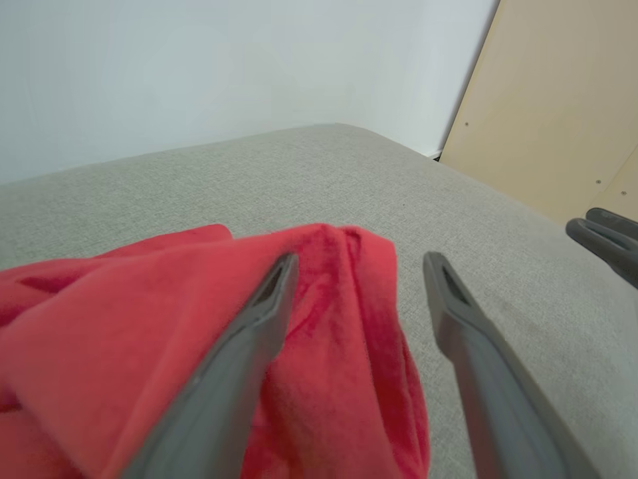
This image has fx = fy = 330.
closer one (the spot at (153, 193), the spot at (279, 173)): spot at (153, 193)
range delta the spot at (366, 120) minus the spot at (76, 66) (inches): 16.4
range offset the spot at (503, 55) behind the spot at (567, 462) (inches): 28.9
